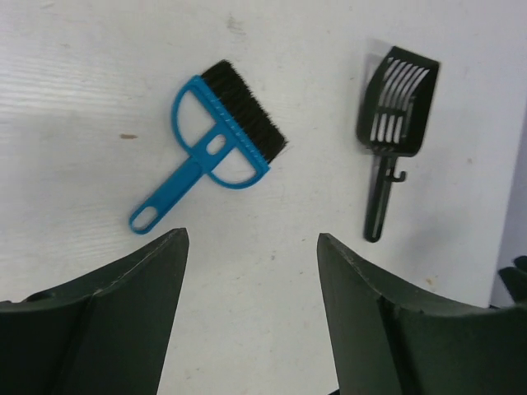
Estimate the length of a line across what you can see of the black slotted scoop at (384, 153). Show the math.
True size ≈ 21.8 cm
Endpoints: (364, 235), (410, 52)
Apparent size = √((410 − 364)² + (235 − 52)²) = 189 px
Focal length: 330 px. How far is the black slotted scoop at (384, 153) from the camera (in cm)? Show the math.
Depth = focal length × true size / apparent size = 330 × 21.8 / 189 = 38.1 cm
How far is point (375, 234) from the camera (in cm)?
40.7
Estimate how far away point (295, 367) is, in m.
0.396
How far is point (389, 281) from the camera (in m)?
0.092
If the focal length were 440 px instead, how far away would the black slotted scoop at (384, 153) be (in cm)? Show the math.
Depth = focal length × true size / apparent size = 440 × 21.8 / 189 = 50.8 cm
